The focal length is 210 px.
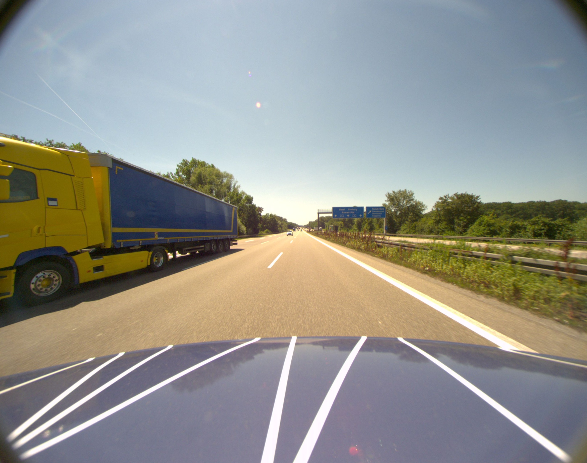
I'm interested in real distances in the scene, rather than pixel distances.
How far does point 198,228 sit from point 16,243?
7819 millimetres

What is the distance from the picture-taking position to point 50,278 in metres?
4.93

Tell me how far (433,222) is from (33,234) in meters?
52.3

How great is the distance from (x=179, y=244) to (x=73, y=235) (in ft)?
15.3

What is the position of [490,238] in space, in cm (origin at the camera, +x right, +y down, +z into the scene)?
(2526, 55, 2661)

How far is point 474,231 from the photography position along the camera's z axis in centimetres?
3240

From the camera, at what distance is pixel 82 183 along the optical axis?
584 centimetres

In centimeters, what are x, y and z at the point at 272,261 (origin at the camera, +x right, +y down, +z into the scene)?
(-124, 151, 1134)

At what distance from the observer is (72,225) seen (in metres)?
5.50

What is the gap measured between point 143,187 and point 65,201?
2.78m

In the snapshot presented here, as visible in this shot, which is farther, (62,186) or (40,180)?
(62,186)

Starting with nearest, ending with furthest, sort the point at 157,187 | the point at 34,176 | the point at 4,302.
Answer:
the point at 4,302
the point at 34,176
the point at 157,187

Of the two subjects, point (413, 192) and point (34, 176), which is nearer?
point (34, 176)

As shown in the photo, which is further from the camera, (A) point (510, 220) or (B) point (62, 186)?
(A) point (510, 220)

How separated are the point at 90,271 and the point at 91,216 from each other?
1.59 meters

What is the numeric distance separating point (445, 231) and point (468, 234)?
21.2 feet

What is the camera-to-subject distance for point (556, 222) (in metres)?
23.3

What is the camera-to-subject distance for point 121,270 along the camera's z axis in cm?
691

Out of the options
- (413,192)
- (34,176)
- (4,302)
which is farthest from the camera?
(413,192)

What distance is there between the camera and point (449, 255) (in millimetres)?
6866

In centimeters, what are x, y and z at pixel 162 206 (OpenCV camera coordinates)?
(-579, -120, 903)

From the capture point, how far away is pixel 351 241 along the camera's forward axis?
59.4 ft

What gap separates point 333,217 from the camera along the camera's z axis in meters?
63.1
